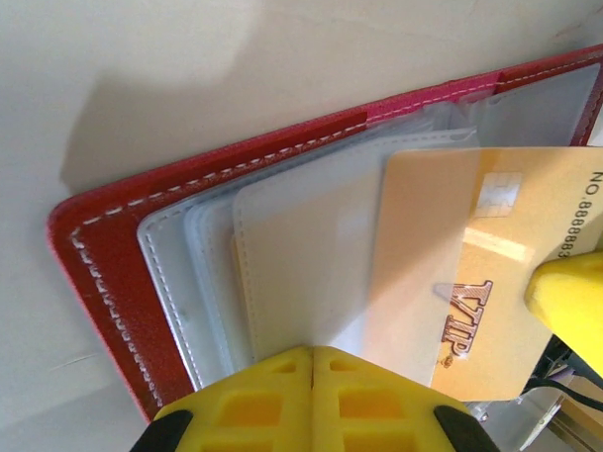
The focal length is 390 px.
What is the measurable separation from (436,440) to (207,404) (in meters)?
0.037

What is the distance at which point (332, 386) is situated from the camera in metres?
0.071

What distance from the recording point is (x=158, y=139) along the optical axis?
0.058 m

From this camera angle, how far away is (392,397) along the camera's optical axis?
6.9 cm

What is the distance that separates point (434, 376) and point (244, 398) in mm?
73

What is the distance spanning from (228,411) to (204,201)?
37mm

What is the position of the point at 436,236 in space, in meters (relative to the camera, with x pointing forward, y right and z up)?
(0.089, 0.031, -0.002)

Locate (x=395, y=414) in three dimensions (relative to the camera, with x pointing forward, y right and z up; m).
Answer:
(0.068, 0.017, -0.033)

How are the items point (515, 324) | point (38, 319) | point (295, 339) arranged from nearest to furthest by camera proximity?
point (38, 319) < point (295, 339) < point (515, 324)

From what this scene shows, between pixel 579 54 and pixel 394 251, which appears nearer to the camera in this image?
pixel 394 251

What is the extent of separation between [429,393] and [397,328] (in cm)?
3.5

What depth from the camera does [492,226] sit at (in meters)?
0.090

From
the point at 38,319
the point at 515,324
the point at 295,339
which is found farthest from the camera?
the point at 515,324

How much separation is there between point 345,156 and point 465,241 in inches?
1.63

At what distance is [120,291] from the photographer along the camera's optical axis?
0.204 ft

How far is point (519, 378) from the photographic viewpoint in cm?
12.0

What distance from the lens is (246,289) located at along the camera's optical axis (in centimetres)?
7.1

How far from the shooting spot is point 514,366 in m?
0.117

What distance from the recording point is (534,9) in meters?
0.095

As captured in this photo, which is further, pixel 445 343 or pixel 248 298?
pixel 445 343

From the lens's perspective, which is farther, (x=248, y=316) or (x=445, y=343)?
(x=445, y=343)

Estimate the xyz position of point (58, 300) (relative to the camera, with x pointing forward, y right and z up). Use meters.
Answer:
(0.062, -0.039, -0.012)
